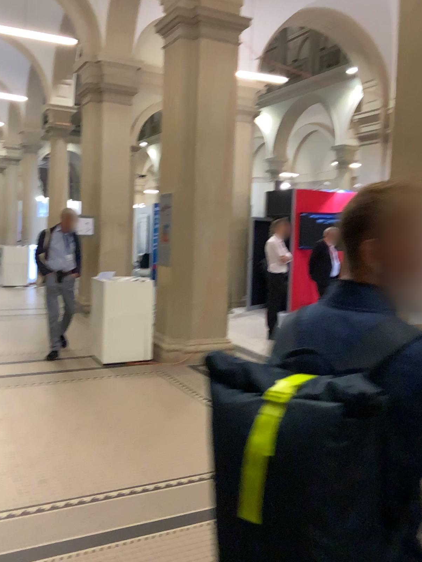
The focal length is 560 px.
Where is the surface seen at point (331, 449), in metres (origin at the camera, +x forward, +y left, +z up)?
(0.96, -0.20, -0.29)

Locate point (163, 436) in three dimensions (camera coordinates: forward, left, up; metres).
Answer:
(4.41, 0.37, -1.21)

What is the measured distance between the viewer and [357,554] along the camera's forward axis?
0.97 meters

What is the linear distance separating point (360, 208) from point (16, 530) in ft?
9.01

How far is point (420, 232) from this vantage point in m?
1.14

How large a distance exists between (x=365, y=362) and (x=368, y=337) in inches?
2.1

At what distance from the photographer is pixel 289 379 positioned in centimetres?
107

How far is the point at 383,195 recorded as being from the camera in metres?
1.15

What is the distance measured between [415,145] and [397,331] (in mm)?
2678

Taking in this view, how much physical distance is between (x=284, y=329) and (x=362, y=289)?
20cm

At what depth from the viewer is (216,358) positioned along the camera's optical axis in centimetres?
118

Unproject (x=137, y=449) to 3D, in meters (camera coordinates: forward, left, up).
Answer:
(4.14, 0.54, -1.23)

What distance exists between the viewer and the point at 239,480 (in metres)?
1.03

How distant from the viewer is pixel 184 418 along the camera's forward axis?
4856 mm

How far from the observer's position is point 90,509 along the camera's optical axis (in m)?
3.28

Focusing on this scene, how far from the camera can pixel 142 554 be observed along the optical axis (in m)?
2.86
